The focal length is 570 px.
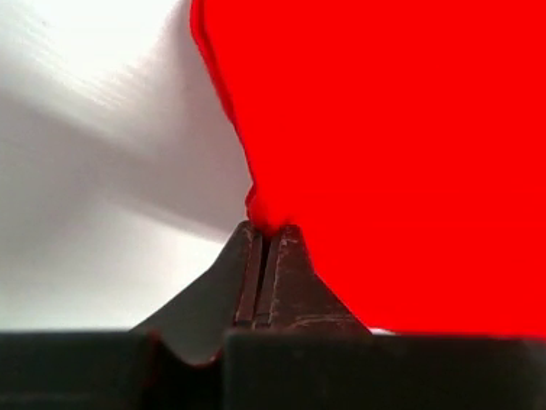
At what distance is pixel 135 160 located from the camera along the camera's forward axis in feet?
0.677

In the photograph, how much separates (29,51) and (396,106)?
134mm

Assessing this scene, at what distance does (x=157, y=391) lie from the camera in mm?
46

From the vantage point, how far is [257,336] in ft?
0.129

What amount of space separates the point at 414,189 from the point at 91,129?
0.135 m

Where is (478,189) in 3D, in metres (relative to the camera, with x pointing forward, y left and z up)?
(0.256, -0.094, 0.007)

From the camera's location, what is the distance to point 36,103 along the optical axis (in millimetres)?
187

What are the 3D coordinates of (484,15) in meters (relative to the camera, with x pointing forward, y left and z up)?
(0.213, -0.082, 0.073)

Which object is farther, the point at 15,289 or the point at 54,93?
the point at 15,289

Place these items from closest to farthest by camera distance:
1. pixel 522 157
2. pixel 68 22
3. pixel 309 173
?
pixel 68 22 → pixel 309 173 → pixel 522 157

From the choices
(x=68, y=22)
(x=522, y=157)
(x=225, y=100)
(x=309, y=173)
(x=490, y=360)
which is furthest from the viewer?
(x=522, y=157)

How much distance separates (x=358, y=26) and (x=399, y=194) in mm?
78

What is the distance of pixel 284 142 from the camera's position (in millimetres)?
219

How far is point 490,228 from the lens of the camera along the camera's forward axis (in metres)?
0.270

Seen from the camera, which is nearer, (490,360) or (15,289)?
(490,360)

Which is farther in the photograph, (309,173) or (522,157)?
(522,157)

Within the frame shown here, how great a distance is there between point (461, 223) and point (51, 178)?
0.178 metres

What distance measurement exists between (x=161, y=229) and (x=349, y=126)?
3.31 inches

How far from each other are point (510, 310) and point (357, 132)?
0.147 metres

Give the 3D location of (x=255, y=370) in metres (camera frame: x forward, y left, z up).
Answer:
(0.036, 0.001, -0.010)

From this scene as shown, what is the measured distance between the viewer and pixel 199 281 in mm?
103

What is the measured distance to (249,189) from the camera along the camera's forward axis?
0.227 metres

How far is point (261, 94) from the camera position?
0.678 ft
